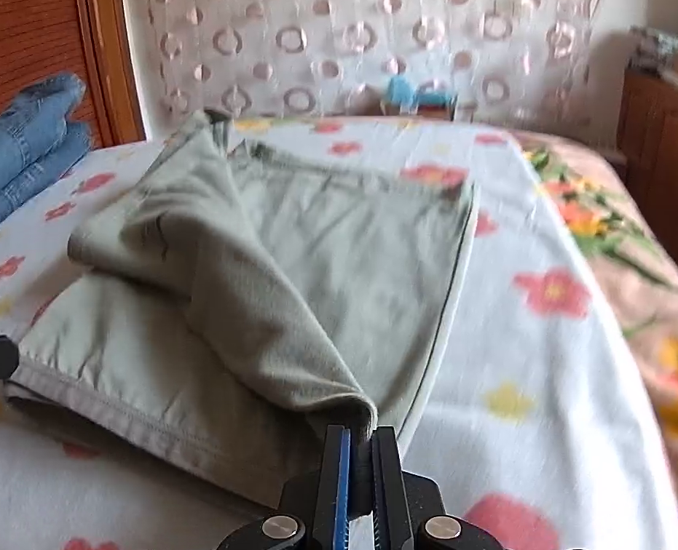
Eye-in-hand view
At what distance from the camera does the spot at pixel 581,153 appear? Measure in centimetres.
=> 125.6
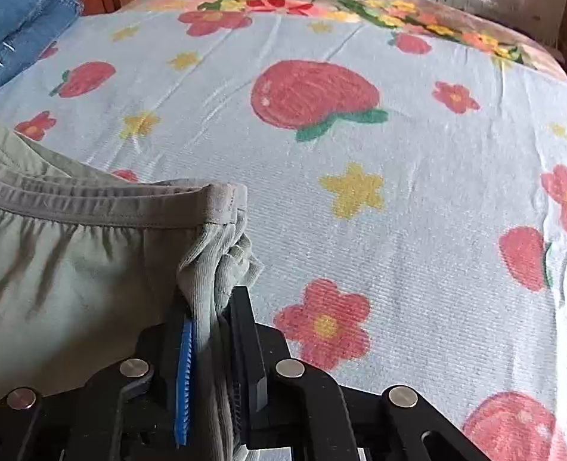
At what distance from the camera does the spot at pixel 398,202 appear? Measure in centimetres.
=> 16.7
